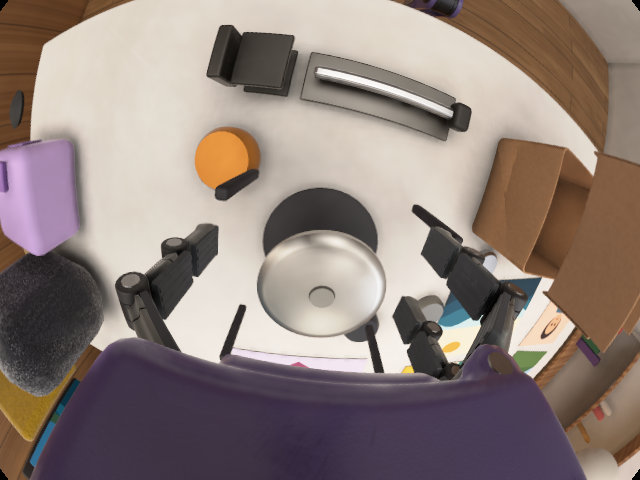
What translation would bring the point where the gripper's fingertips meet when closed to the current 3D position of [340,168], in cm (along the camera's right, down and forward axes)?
(2.5, -9.6, 12.3)

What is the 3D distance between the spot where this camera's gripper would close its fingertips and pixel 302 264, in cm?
5.1

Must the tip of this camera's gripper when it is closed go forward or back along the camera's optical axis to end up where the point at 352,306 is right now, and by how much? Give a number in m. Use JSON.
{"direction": "forward", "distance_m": 0.068}

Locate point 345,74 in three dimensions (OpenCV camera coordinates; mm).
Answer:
(25, -162, 192)

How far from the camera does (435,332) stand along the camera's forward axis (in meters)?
0.125

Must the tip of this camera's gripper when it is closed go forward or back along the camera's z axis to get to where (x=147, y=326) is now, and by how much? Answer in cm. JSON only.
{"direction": "back", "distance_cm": 8.9}

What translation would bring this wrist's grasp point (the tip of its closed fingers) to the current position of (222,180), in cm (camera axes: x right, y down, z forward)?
(-10.6, -7.7, 9.2)

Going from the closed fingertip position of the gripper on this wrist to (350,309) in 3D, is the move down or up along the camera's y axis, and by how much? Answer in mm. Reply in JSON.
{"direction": "down", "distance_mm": 54}

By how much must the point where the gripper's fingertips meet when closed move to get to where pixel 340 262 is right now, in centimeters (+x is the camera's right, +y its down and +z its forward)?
(1.8, 0.7, 4.8)

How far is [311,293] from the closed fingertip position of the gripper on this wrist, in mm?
67

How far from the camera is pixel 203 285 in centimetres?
33.6

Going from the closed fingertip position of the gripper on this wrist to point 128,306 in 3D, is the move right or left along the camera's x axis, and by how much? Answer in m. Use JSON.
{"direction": "left", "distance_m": 0.072}

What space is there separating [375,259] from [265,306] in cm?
11.1

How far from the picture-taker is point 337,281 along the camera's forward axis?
202mm

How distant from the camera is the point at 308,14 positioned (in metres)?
0.188

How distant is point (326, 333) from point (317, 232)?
0.358ft

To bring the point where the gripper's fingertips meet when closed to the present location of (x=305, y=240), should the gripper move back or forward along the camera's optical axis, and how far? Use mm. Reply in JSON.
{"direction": "forward", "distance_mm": 41}

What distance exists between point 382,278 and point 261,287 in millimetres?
109

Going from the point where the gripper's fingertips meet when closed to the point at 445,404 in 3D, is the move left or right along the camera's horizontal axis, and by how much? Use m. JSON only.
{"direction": "right", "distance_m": 0.020}

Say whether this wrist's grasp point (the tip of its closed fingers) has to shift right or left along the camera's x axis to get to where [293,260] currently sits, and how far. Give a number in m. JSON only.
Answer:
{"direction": "left", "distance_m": 0.021}
